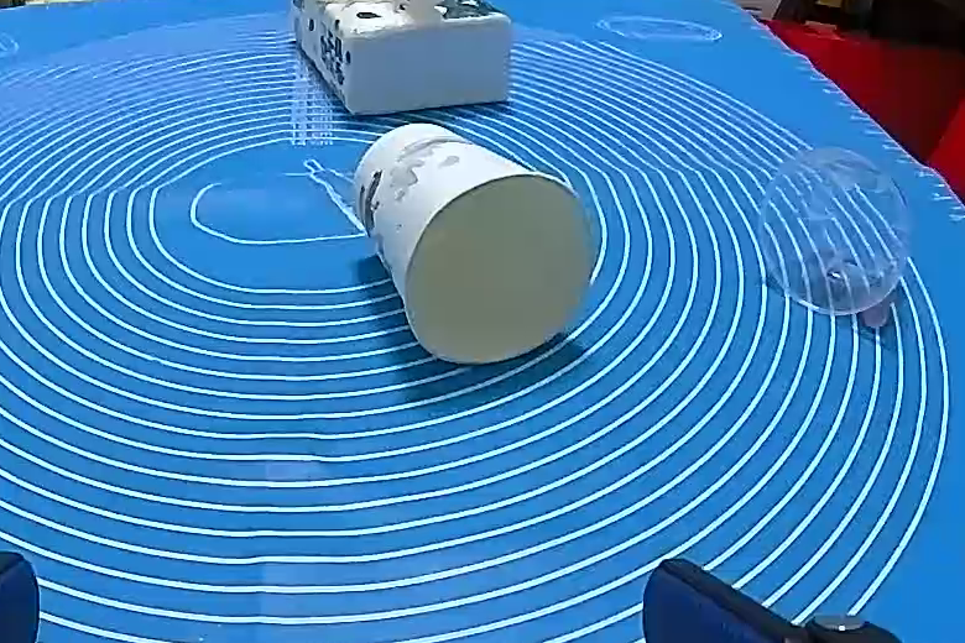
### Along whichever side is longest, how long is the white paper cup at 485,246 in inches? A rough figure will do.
That's around 3 in.

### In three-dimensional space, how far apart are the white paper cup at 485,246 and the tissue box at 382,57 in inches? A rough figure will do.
Approximately 8 in.

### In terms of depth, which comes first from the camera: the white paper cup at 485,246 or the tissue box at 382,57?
The white paper cup, I think.

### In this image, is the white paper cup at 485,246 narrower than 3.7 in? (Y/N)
Y

